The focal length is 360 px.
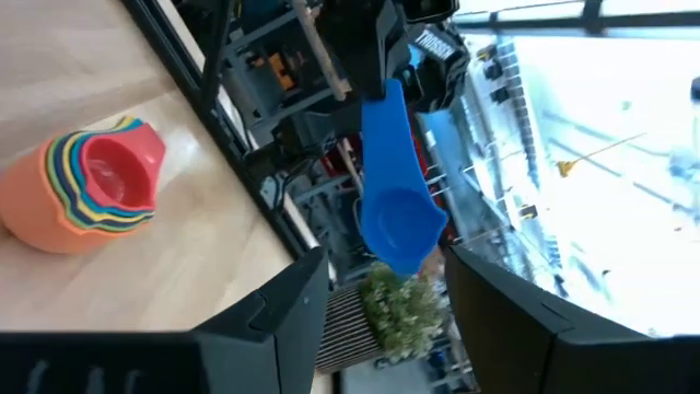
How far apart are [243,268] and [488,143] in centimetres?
467.6

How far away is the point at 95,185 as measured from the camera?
0.232 m

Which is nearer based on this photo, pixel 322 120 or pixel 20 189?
pixel 20 189

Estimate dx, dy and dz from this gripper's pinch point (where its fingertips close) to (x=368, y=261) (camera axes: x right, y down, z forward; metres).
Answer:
(0.185, 0.699, 3.982)

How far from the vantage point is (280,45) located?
10.818 ft

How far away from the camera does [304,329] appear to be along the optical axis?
7.4 cm

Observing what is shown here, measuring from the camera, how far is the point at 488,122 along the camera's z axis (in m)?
4.540

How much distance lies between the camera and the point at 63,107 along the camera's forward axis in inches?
12.62

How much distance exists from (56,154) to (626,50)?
11.499 feet

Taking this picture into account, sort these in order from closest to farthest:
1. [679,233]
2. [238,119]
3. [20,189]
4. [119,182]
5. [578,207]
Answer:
[20,189] < [119,182] < [238,119] < [679,233] < [578,207]

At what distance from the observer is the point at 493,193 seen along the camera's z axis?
4818mm

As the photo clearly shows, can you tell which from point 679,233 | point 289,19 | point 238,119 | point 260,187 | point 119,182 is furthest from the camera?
point 679,233

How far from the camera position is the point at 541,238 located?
483.1 centimetres

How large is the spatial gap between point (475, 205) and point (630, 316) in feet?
7.014

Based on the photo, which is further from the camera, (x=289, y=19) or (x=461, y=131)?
(x=461, y=131)

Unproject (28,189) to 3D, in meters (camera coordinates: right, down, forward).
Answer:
(-0.204, -0.006, 0.221)

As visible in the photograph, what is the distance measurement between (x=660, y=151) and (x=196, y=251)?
3.546m

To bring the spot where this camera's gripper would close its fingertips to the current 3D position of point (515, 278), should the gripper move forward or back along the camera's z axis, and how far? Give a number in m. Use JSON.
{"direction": "back", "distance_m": 0.029}

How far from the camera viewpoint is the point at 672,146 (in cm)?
264.1

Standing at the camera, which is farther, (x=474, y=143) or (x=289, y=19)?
(x=474, y=143)

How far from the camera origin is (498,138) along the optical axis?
4.561 m

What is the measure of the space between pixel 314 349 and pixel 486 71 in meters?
4.908

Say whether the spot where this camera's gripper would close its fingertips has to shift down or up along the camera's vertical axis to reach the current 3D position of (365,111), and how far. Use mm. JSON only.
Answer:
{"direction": "up", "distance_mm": 77}

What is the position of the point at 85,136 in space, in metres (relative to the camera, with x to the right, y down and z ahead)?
(-0.187, -0.044, 0.246)

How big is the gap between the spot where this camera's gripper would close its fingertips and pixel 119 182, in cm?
24.7

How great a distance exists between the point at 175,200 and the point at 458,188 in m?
4.757

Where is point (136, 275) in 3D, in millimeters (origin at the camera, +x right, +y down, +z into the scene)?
(-195, 69, 318)
